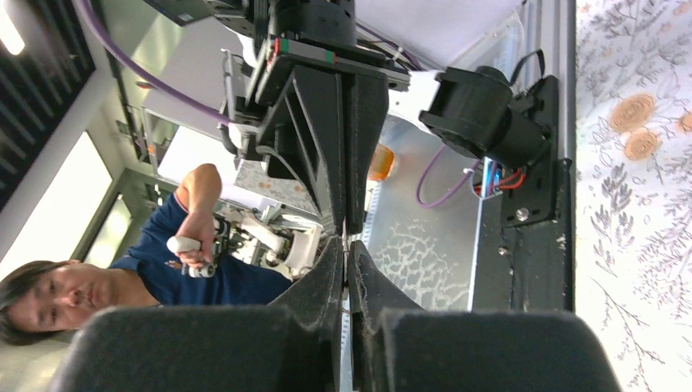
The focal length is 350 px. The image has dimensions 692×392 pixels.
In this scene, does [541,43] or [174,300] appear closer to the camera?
[541,43]

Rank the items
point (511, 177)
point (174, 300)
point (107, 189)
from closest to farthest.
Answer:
point (511, 177) → point (174, 300) → point (107, 189)

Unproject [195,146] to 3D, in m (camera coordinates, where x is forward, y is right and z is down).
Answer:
(2.994, -1.311, -0.455)

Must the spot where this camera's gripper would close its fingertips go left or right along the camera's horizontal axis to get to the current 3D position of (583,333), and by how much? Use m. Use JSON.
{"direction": "right", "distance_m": 0.023}

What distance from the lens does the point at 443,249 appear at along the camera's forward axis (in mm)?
529

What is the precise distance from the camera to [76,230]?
3878mm

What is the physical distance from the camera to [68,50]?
3.32m

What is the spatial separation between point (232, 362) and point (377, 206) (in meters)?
0.78

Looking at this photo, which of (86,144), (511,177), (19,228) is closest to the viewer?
(511,177)

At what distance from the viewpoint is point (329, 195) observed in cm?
15.7

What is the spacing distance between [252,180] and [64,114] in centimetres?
273.0

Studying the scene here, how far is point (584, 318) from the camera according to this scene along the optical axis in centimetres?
31.1

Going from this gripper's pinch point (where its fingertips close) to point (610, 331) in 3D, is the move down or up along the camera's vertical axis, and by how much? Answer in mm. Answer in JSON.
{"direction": "down", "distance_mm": 90}

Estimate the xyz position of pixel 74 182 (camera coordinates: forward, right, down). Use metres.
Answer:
(3.677, -2.894, -0.185)

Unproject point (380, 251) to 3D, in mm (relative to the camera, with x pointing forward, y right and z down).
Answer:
(713, 63, 104)

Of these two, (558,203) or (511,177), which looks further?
(511,177)

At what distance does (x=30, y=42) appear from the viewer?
2921 millimetres

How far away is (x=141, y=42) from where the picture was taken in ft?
10.13

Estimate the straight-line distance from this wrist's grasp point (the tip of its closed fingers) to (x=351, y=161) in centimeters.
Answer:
3.8

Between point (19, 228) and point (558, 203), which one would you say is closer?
point (558, 203)

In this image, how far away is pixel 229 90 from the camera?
55.7 centimetres

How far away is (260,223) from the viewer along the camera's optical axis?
1.09 metres

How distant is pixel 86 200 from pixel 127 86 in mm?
1353

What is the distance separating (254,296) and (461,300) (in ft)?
2.37

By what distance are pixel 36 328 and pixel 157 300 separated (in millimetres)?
248

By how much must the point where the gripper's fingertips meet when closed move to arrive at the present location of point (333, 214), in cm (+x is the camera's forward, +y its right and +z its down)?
(0.6, -0.6, -1.2)

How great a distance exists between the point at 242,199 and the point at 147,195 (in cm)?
230.3
